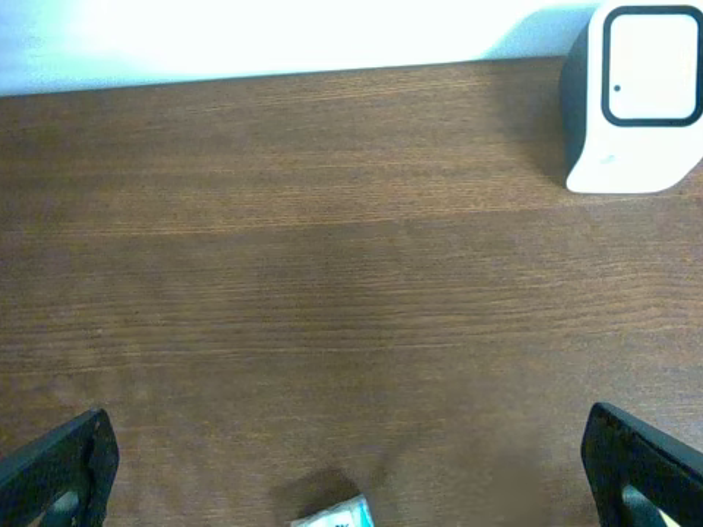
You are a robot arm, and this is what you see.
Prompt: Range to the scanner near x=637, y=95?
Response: 337 millimeters

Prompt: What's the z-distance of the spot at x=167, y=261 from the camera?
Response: 386 millimeters

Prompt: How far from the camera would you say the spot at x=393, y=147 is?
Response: 411 millimeters

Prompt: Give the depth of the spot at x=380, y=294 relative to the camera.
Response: 374 millimeters

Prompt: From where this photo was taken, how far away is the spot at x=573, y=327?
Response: 363 millimeters

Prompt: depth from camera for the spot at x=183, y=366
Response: 361 millimeters

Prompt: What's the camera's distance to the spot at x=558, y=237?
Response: 384 millimeters

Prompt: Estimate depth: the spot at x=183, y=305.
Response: 375 millimeters

